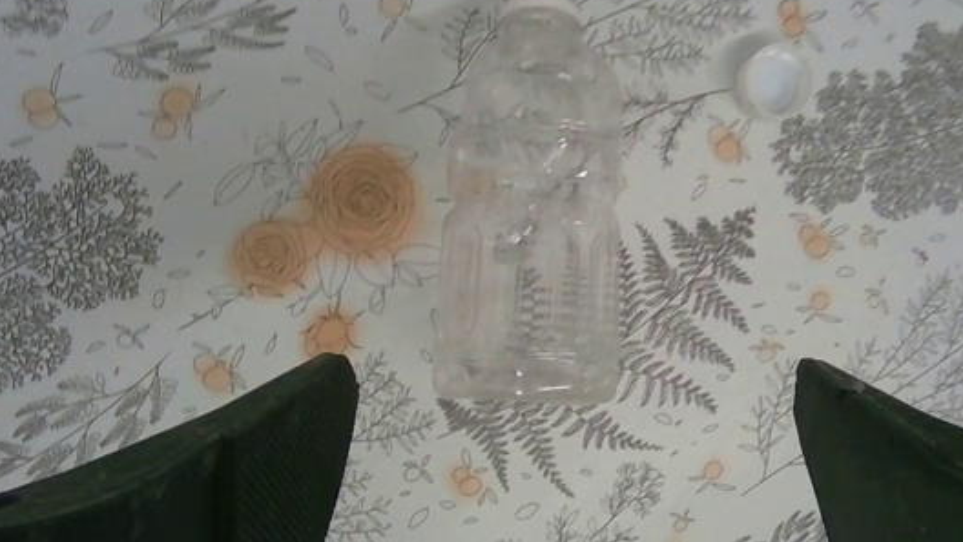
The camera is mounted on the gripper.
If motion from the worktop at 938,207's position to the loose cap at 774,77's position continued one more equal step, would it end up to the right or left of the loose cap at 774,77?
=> Left.
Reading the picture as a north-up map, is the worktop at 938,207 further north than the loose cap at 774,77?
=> No.
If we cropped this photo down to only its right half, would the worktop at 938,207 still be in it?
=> Yes.
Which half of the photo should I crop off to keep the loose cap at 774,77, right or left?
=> Left.
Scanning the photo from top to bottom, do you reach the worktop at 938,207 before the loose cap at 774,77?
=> No.
